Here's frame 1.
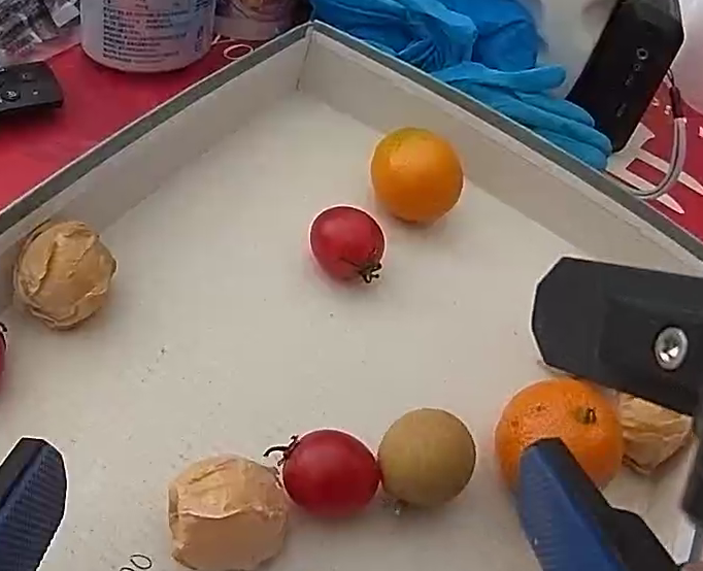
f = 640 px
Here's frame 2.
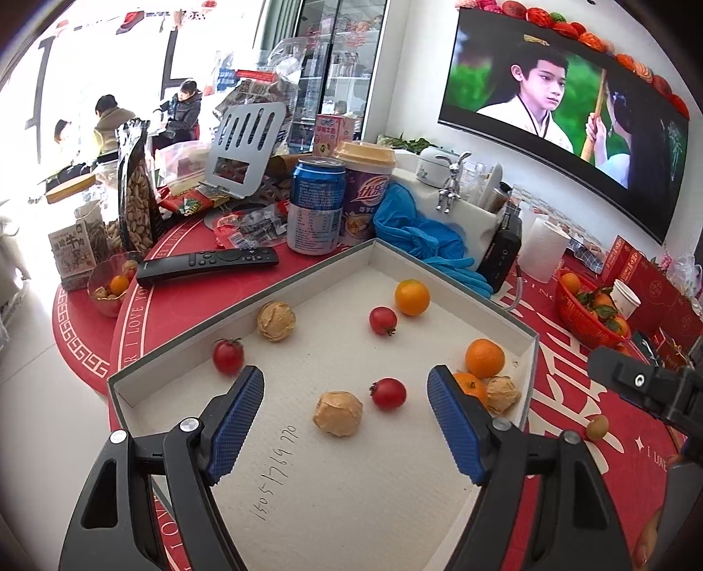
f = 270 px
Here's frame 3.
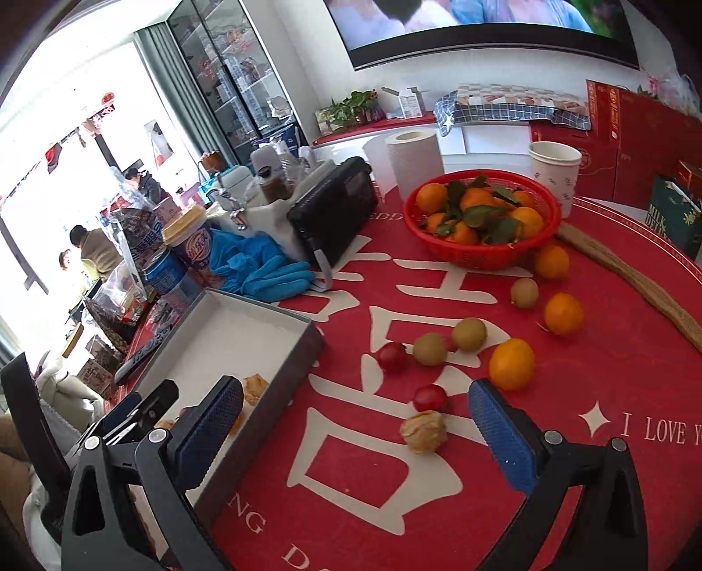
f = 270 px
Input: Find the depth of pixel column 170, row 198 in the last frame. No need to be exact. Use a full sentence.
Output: The z-distance from the camera to pixel column 170, row 198 in the last frame is 35 cm.
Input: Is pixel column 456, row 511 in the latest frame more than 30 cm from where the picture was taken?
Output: no
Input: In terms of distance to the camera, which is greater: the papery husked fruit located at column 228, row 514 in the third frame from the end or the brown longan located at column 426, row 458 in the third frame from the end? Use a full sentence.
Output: From the camera's viewpoint, the farther of the papery husked fruit located at column 228, row 514 in the third frame from the end and the brown longan located at column 426, row 458 in the third frame from the end is the brown longan.
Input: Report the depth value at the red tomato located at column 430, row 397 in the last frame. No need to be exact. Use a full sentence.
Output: The camera sees the red tomato located at column 430, row 397 in the last frame at a depth of 17 cm.
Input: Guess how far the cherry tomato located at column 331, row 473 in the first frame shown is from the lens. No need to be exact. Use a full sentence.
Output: The distance between the lens and the cherry tomato located at column 331, row 473 in the first frame shown is 15 cm.
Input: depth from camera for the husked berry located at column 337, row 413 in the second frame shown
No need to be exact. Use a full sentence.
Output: The husked berry located at column 337, row 413 in the second frame shown is at a depth of 14 cm.
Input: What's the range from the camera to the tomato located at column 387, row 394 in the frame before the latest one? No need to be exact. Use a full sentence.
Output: The distance from the camera to the tomato located at column 387, row 394 in the frame before the latest one is 16 cm.
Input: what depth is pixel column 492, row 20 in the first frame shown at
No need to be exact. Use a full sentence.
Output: Looking through the camera, pixel column 492, row 20 in the first frame shown is about 29 cm away.
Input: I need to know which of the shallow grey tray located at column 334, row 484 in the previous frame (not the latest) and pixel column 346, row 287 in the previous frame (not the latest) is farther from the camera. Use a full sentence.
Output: Checking the shallow grey tray located at column 334, row 484 in the previous frame (not the latest) against pixel column 346, row 287 in the previous frame (not the latest), the farther from the camera turns out to be pixel column 346, row 287 in the previous frame (not the latest).
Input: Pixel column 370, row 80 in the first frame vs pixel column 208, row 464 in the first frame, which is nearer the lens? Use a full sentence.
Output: Of pixel column 370, row 80 in the first frame and pixel column 208, row 464 in the first frame, the one in front from the camera's view is pixel column 208, row 464 in the first frame.
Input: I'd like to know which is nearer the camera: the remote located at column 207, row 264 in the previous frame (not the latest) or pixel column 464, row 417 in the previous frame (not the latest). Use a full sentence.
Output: In the depth comparison of the remote located at column 207, row 264 in the previous frame (not the latest) and pixel column 464, row 417 in the previous frame (not the latest), the closer one is pixel column 464, row 417 in the previous frame (not the latest).
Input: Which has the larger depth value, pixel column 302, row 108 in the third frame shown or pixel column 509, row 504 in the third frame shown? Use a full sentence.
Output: Between pixel column 302, row 108 in the third frame shown and pixel column 509, row 504 in the third frame shown, the one lying at greater depth is pixel column 302, row 108 in the third frame shown.
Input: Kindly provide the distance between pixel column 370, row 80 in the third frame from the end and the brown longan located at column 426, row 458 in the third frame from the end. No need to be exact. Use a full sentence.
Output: The distance separating pixel column 370, row 80 in the third frame from the end and the brown longan located at column 426, row 458 in the third frame from the end is roughly 17 cm.
